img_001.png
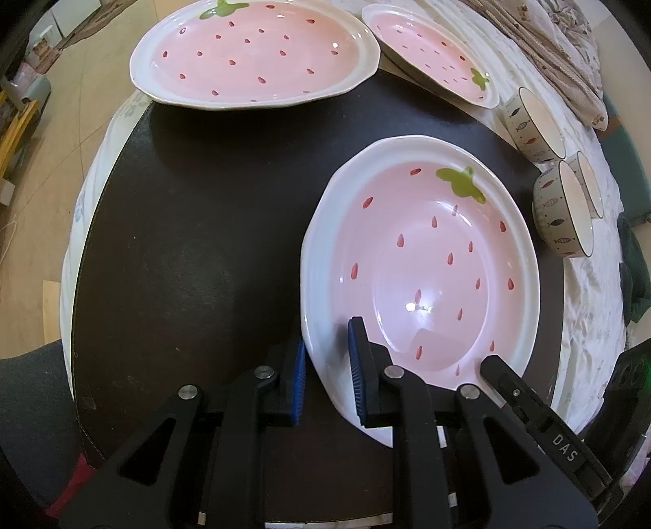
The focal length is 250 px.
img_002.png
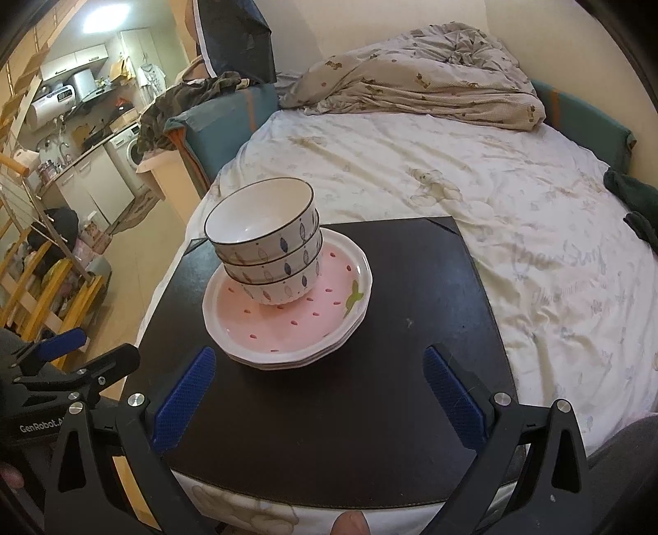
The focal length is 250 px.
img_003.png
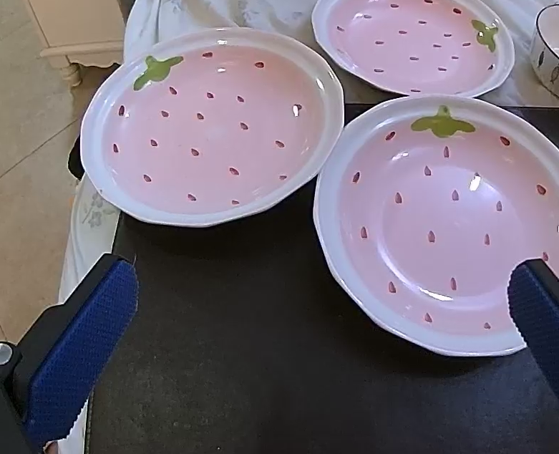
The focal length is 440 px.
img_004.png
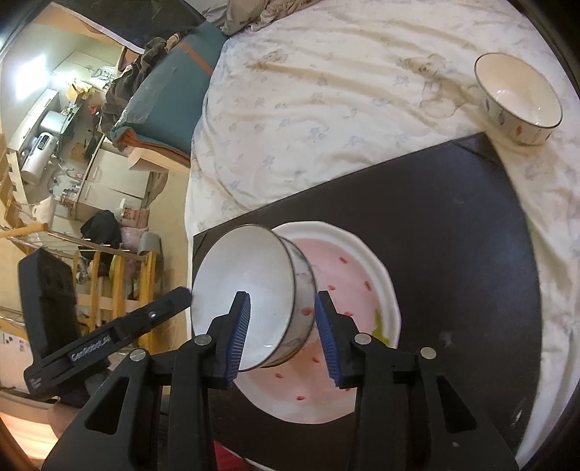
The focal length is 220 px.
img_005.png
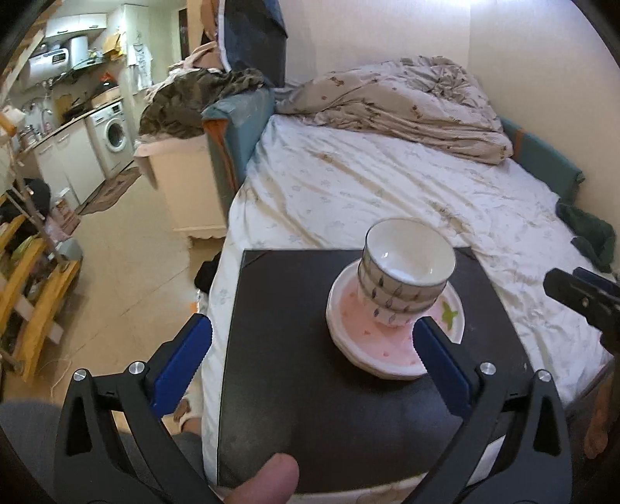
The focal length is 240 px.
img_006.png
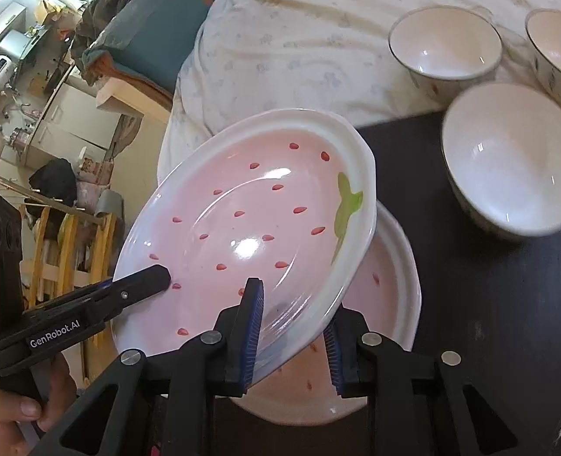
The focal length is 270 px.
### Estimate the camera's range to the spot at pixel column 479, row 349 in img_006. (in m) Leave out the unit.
0.139

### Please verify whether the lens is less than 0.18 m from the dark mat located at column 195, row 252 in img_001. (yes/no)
yes

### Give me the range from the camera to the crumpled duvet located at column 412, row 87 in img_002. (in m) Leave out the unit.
0.774

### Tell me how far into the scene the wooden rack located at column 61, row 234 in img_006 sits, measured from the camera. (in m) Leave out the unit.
1.429

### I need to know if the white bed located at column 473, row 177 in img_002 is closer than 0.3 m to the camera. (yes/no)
no

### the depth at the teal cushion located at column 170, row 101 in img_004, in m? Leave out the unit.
0.454

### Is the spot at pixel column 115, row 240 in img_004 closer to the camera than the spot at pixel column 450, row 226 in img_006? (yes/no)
no

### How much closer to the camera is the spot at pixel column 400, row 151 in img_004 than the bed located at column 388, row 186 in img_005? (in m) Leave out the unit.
0.395

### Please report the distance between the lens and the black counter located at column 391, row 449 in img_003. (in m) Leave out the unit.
0.227

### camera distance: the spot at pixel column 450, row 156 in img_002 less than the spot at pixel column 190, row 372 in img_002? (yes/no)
no

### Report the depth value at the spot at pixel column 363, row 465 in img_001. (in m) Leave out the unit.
0.130

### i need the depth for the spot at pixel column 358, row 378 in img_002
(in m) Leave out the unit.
0.238

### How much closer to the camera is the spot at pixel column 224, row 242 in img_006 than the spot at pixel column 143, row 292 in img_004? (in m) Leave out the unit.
1.121

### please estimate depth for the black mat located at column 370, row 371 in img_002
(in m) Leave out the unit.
0.241

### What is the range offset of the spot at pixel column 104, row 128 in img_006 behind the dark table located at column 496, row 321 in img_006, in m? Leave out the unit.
1.906

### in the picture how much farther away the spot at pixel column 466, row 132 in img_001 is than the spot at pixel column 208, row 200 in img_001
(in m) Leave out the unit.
0.071

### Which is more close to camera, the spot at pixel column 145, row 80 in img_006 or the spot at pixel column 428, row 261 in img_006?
spot at pixel column 428, row 261 in img_006

